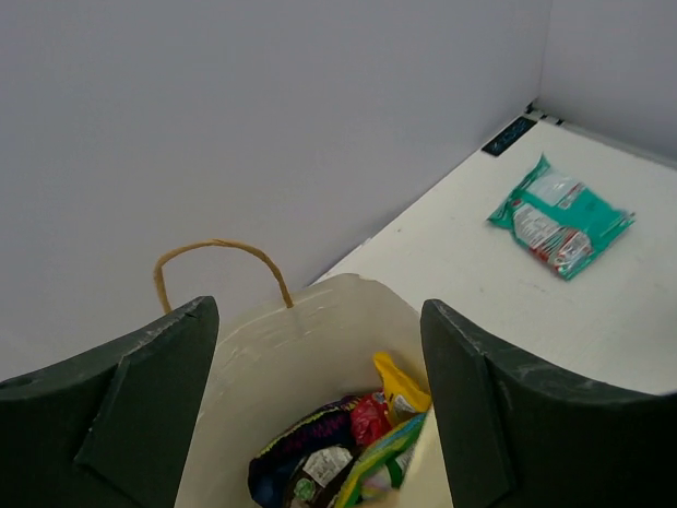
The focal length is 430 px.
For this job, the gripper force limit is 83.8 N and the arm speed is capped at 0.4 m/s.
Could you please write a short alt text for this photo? A gripper is positioned over an open white bag of colorful packages, with another package lying on a white surface.
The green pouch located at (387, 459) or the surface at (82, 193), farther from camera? surface at (82, 193)
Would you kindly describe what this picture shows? Two dark gripper fingers frame an open white bag with a tan handle holding several colorful packages, while a teal package rests on a white surface near a plain wall.
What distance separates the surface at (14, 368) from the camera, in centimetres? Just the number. 41.5
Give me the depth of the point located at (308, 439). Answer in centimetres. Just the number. 34.5
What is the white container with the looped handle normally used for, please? Carrying items
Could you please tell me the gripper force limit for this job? The gripper force limit is 83.8 N.
